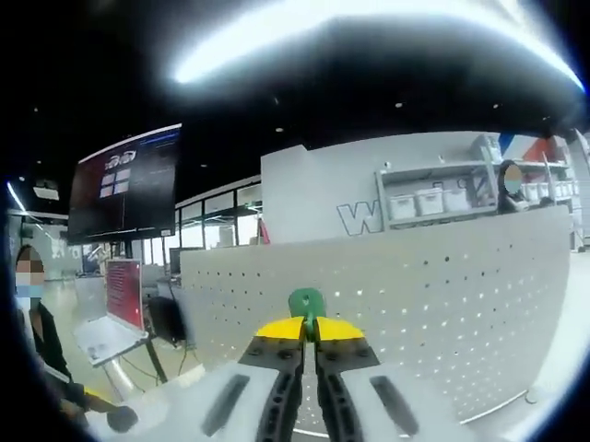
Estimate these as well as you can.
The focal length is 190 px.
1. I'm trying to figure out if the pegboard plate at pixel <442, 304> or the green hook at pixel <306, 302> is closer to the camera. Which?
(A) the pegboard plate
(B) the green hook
B
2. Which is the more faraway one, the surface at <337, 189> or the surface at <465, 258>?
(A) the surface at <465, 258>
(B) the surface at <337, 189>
B
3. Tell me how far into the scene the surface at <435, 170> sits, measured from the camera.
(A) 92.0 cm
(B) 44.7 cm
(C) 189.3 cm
C
